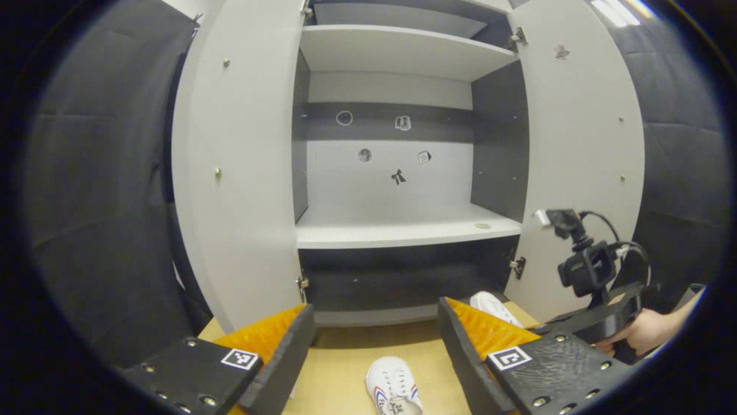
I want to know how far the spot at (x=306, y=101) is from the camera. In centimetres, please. 51.3
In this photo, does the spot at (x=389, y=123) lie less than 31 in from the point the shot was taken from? Yes
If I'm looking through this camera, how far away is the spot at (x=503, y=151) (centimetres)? 49.5
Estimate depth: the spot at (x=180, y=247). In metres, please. 0.528
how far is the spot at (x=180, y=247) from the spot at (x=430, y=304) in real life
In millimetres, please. 698
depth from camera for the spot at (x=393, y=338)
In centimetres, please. 49.3
